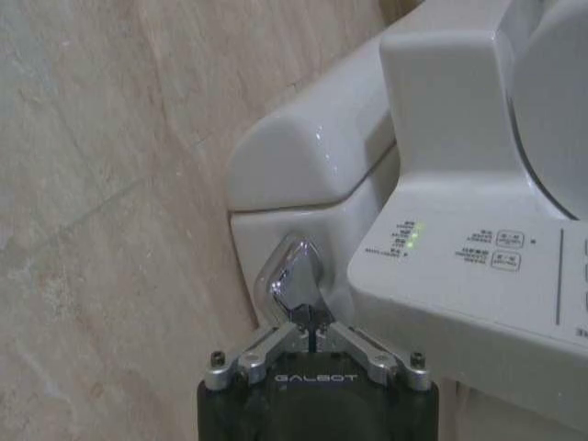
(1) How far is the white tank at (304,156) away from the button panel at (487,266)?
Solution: Approximately 5.8 in.
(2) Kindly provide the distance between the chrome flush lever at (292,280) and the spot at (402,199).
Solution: Approximately 3.8 in.
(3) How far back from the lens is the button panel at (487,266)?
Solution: Approximately 6.0 in.
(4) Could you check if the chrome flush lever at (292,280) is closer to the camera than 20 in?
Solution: Yep.
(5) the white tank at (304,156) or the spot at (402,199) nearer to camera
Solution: The spot at (402,199).
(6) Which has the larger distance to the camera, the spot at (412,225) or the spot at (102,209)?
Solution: The spot at (102,209).
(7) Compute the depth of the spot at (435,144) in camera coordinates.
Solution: Approximately 7.8 in.
